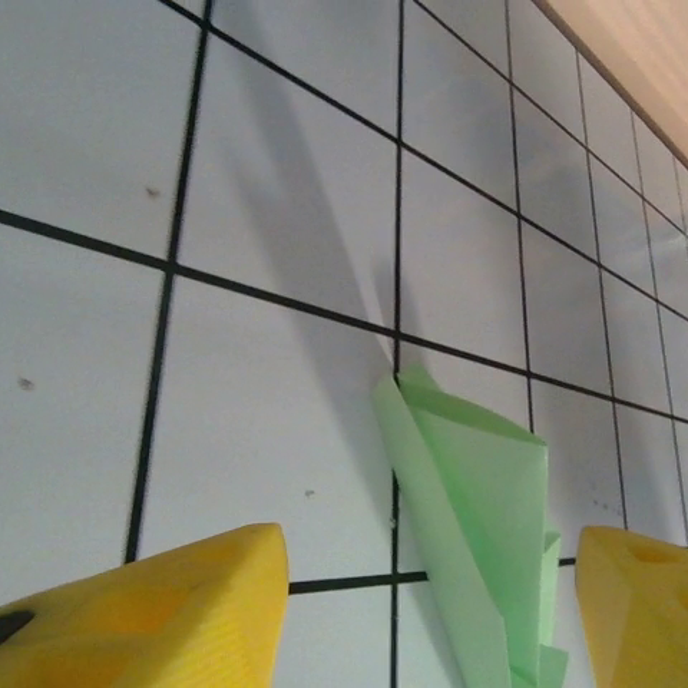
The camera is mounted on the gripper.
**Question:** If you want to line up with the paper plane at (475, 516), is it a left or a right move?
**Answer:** right

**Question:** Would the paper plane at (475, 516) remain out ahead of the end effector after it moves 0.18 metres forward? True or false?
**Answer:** false

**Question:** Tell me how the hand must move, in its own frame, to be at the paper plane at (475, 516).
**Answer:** 0.017 metres right, 0.073 metres down, 0.087 metres forward

